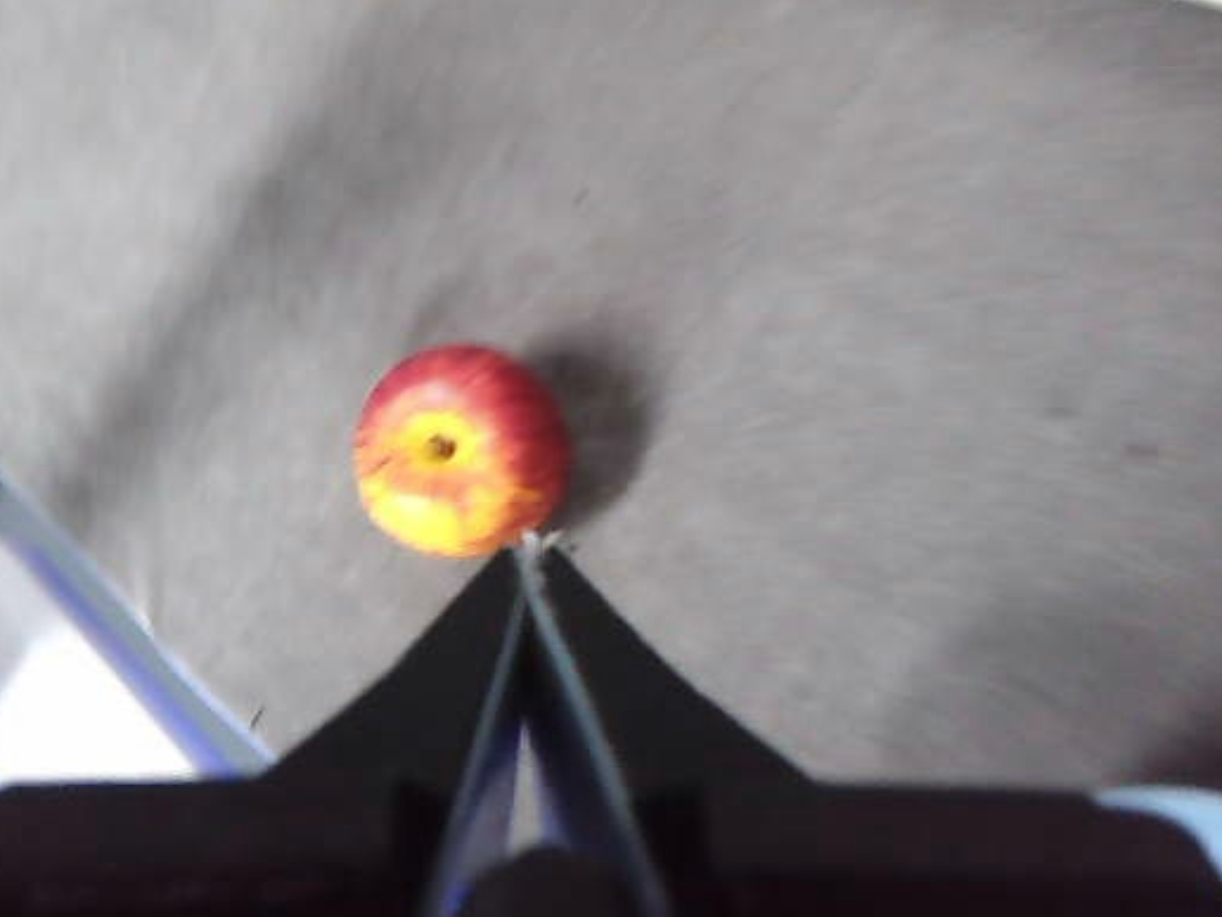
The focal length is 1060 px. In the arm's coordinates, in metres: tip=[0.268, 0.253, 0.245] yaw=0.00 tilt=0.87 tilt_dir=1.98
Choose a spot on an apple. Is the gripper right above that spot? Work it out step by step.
Apple: pixel (460, 451)
Where the gripper would land: (849, 726)
Gap right in the picture ≈ -0.109 m
Gap up in the picture ≈ 0.086 m
Picture right, in the arm's axes = (cos(yaw), sin(yaw)) = (cos(0.00), sin(0.00)) = (1.000, 0.000)
Picture up, in the arm's axes = (-sin(yaw), cos(yaw)) = (0.000, 1.000)
Move = gap right * picture right + gap up * picture up = -0.109 * (1.000, 0.000) + 0.086 * (0.000, 1.000) = (-0.109, 0.086) m
Target = tip + move = (0.268, 0.253) + (-0.109, 0.086) = (0.159, 0.339) m
Length of the move = sqrt((-0.109)^2 + 0.086^2) = 0.139 m
Lined up (within 0.02 m)? 0.139 >= 0.02, so no
